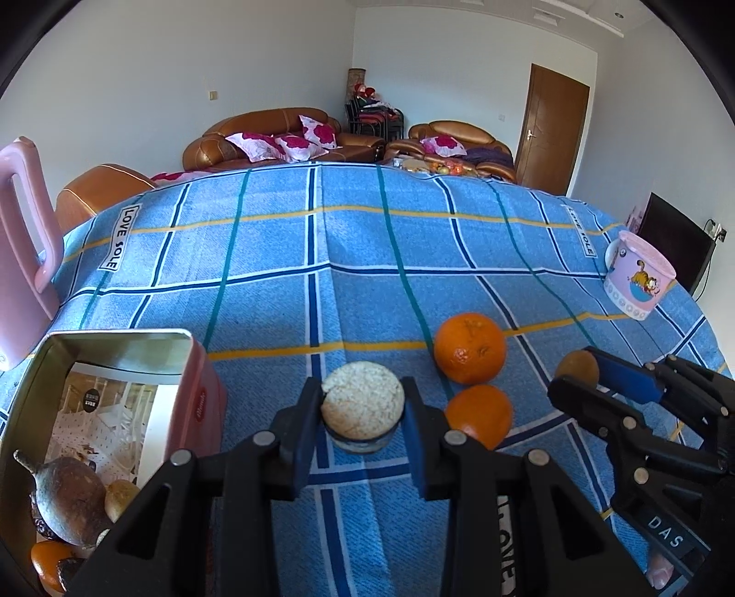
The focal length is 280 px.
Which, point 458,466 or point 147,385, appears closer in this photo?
point 458,466

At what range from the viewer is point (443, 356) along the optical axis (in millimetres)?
156

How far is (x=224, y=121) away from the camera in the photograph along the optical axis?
72.51 inches

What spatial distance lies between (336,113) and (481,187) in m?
3.957

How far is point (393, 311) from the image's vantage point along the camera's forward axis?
204 millimetres

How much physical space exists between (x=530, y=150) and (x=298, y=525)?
4.387 metres

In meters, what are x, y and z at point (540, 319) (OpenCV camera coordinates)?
(0.157, 0.005, 0.207)

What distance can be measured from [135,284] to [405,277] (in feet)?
0.850

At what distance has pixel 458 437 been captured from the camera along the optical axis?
3.02 inches

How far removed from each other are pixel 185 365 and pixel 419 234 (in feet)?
0.786

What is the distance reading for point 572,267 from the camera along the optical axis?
28.9 cm

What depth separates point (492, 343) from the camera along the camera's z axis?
0.485ft

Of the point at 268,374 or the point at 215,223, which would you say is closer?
the point at 268,374

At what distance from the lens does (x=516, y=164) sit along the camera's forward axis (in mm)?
3094

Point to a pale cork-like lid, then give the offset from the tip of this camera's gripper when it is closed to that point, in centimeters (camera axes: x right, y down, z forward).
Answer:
(362, 399), offset (0.1, -0.2, -2.7)

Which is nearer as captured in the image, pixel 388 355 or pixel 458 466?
pixel 458 466

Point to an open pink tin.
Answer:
[116,363]

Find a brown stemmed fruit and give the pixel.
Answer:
(64, 500)

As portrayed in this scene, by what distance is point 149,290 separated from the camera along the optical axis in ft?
0.680

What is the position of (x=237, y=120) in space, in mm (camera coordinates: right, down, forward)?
(-1081, -1727, 1885)

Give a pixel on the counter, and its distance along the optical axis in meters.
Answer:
(359, 256), 0.242 meters
